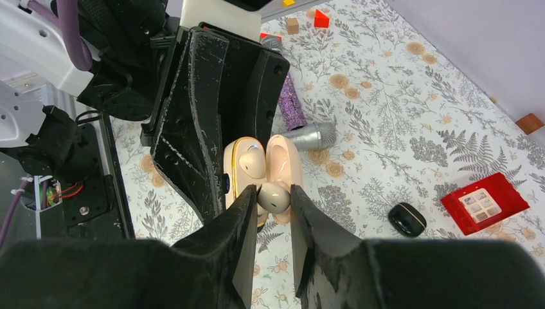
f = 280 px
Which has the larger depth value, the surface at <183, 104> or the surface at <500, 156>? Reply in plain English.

Between the surface at <183, 104> and the surface at <500, 156>, the one lying at greater depth is the surface at <500, 156>.

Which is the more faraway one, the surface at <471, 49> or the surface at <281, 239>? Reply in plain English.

Between the surface at <471, 49> and the surface at <281, 239>, the one lying at greater depth is the surface at <471, 49>.

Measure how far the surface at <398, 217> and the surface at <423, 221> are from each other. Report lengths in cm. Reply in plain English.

Between the surface at <398, 217> and the surface at <423, 221>, the distance is 3.6 centimeters.

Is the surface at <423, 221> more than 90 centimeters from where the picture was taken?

no

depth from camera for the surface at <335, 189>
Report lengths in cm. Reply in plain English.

The surface at <335, 189> has a depth from the camera of 47.0 centimeters.

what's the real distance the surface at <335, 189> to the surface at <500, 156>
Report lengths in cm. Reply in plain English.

The straight-line distance between the surface at <335, 189> and the surface at <500, 156> is 30.5 centimeters.

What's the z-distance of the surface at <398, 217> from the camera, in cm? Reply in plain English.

In camera coordinates, the surface at <398, 217> has a depth of 42.7 centimeters.

